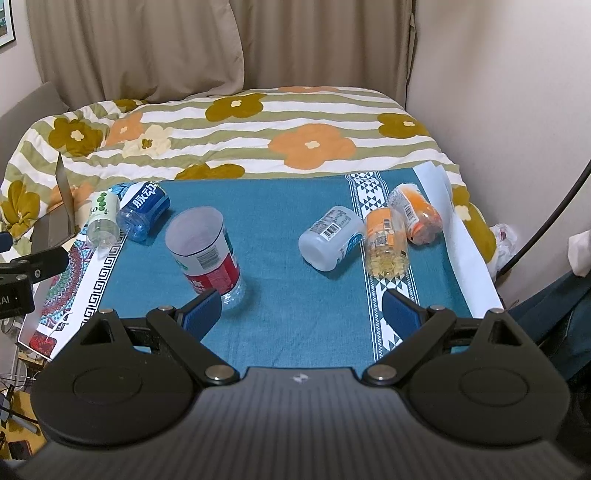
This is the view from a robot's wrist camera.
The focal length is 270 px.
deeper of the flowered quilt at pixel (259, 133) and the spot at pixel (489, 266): The flowered quilt at pixel (259, 133)
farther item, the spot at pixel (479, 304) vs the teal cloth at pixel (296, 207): The teal cloth at pixel (296, 207)
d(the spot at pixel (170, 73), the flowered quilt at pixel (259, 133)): 764 mm
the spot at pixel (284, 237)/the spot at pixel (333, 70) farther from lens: The spot at pixel (333, 70)
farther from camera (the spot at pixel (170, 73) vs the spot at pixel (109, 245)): The spot at pixel (170, 73)
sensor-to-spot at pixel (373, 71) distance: 1265 mm
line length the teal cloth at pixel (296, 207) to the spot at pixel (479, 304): 304 mm
